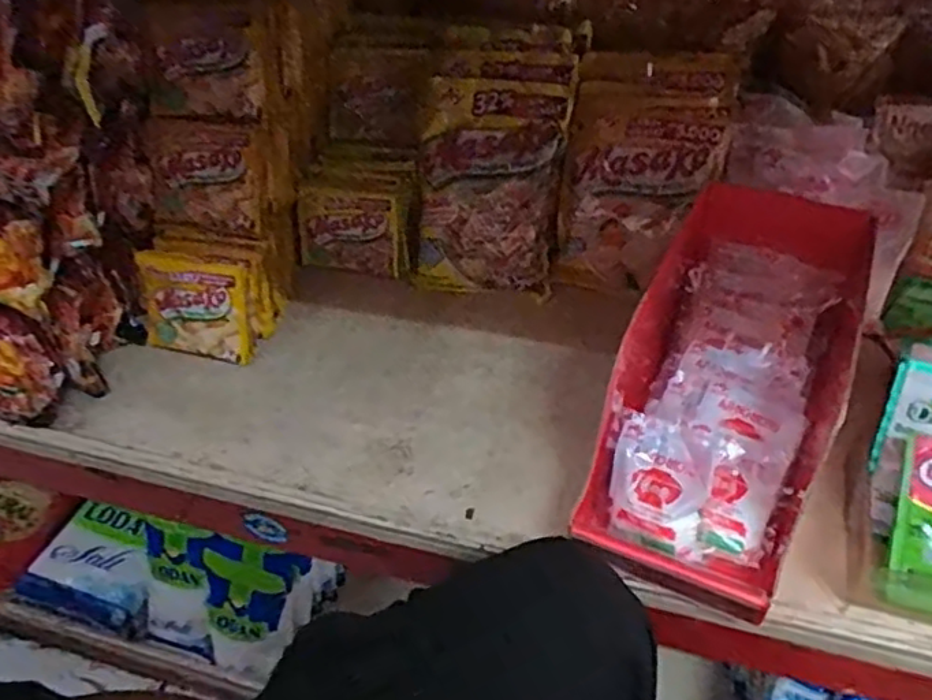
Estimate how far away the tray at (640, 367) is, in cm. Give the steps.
Endpoints: (803, 197), (653, 580)
True span ≈ 24.9 cm
Span in pixels = sqrt((803 - 653)^2 + (580 - 197)^2) = 411 px
Focal length ≈ 760 px
Distance = focal length * true span / span in pixels = 760 * 24.9 / 411 = 46.0 cm
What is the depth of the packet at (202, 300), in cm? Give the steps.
Endpoints: (135, 253), (249, 360)
True span ≈ 12.0 cm
Span in pixels = sqrt((249 - 135)^2 + (360 - 253)^2) = 156 px
Distance = focal length * true span / span in pixels = 760 * 12.0 / 156 = 58.5 cm
